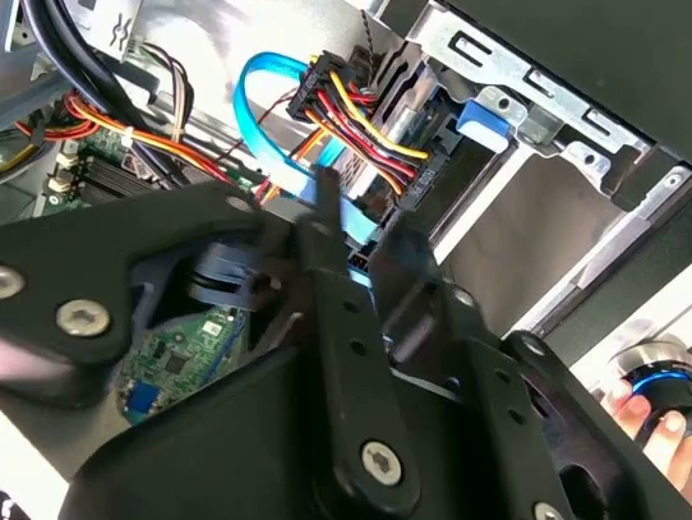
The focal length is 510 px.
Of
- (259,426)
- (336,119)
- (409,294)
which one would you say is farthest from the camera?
(336,119)

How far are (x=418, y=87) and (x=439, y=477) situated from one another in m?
0.14

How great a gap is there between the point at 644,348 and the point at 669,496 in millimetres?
383

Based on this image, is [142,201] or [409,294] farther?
[409,294]

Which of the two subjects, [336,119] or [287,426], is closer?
[287,426]

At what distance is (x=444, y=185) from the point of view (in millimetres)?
179

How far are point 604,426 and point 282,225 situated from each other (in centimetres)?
8.0

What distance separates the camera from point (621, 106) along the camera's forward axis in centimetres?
14.2

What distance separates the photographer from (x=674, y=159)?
0.16 metres

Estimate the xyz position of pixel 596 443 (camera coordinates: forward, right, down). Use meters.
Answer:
(0.097, 0.047, 0.035)

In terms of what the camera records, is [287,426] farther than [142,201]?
No

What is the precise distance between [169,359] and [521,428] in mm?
384

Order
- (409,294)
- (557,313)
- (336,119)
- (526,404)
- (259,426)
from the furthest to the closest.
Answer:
(557,313)
(336,119)
(409,294)
(526,404)
(259,426)

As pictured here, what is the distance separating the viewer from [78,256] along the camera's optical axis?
7.5 cm

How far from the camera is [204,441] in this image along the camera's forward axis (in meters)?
0.07

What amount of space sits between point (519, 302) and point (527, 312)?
0.03 metres

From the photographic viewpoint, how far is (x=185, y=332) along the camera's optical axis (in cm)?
40.4

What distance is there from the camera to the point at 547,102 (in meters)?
0.15

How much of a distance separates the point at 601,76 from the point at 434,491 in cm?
11.9

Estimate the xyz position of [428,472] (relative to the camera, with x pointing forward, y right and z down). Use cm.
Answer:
(7.7, 1.2, 3.2)

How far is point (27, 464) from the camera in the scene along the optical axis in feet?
0.20

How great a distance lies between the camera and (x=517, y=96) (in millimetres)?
160

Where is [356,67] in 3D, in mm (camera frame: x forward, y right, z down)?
(268, 6, -103)
